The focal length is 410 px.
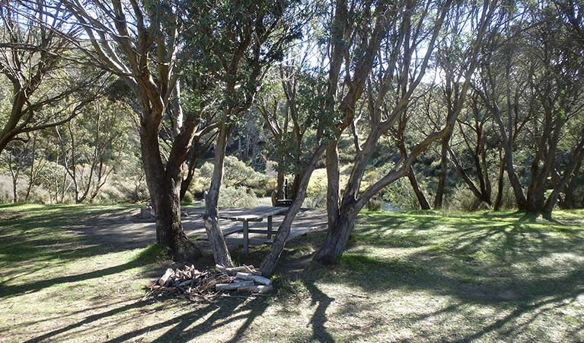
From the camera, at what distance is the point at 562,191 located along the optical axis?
66.8ft

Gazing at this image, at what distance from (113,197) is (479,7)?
2294 centimetres

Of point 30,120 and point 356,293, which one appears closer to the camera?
point 356,293

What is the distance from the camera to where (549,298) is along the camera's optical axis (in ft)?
18.1

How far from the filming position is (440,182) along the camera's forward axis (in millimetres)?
17531

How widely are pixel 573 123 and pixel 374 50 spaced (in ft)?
51.9

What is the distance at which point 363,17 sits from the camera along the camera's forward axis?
21.5 feet

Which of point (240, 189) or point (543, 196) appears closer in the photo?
point (543, 196)

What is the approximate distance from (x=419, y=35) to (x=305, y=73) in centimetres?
309

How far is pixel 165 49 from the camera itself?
6914 millimetres

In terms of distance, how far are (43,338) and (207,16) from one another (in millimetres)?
4024

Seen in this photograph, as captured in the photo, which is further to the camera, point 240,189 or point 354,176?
point 240,189

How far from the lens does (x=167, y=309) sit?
5.02 meters

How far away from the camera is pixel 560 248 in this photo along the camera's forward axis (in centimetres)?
823

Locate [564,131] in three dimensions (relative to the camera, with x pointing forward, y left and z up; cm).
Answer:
(1728, -1145, 168)

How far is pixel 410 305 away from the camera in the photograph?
17.2 feet

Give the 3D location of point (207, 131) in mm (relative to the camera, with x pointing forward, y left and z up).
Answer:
(8898, 1828, 864)

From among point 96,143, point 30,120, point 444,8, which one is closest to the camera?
point 444,8

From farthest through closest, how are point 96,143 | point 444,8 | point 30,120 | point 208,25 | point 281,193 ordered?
1. point 96,143
2. point 281,193
3. point 30,120
4. point 444,8
5. point 208,25

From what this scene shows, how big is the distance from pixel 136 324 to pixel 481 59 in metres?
8.40

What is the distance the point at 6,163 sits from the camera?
23562mm

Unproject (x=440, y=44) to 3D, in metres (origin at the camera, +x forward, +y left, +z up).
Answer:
(9.16, -3.30, 2.82)

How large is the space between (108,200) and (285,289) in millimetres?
21812
